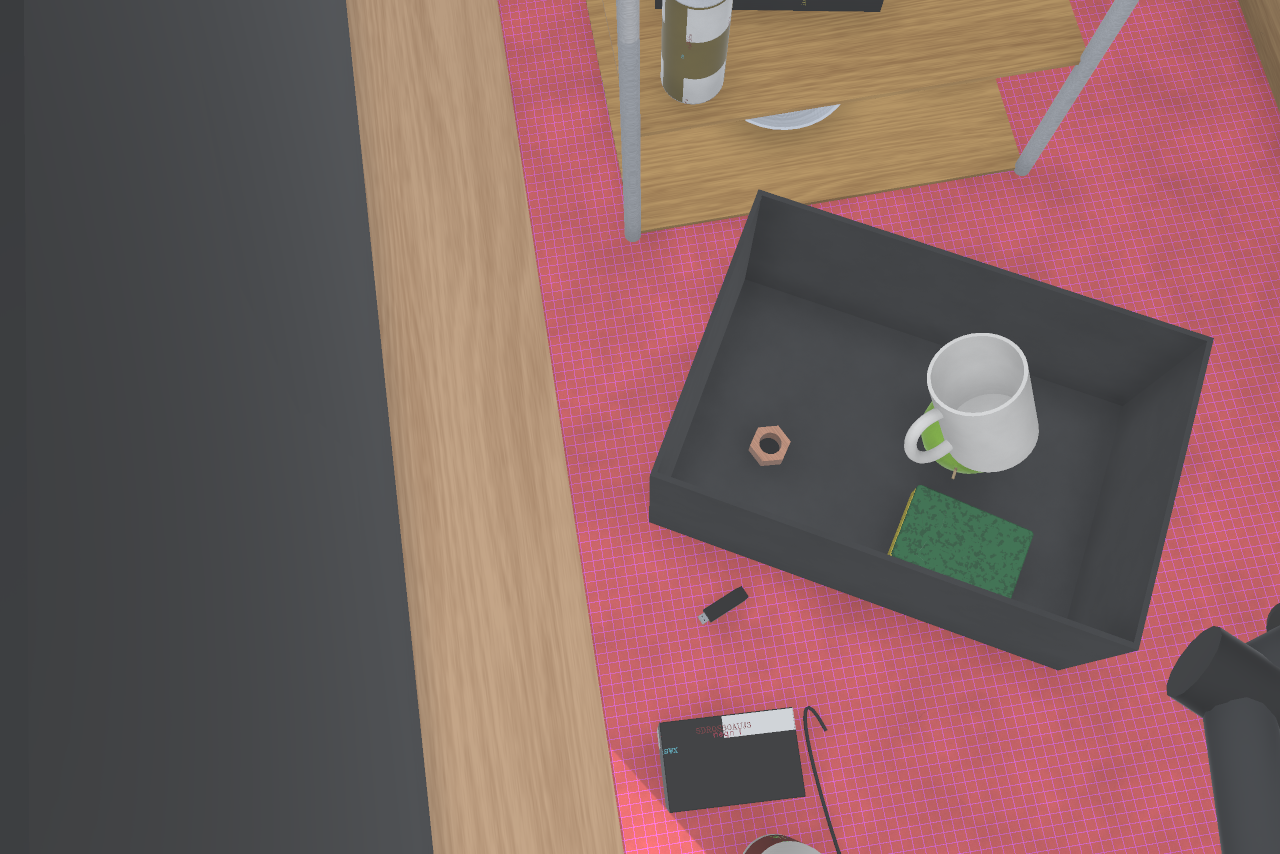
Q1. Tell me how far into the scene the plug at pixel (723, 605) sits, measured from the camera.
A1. about 100.6cm

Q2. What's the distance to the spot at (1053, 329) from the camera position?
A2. about 97.6cm

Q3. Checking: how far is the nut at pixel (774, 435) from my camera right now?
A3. about 104.5cm

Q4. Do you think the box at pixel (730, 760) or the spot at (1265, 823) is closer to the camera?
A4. the spot at (1265, 823)

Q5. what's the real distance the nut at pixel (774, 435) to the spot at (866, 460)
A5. about 8.8cm

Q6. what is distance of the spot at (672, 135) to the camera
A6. about 114.6cm

